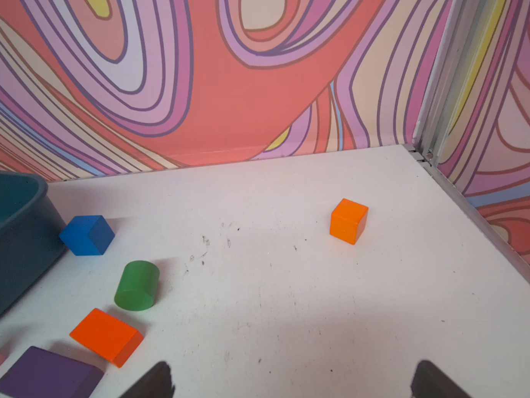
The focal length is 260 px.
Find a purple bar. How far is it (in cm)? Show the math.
Pixel: (49, 380)
Edges: (12, 366), (89, 395)
Apparent span = sqrt((89 - 12)^2 + (395 - 366)^2) = 82 px
True span: about 6.4 cm
Depth = focal length * true span / apparent span = 260 * 6.4 / 82 = 20.3 cm
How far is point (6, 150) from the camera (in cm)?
39.1
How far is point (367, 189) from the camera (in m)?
0.343
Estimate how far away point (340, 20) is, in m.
0.340
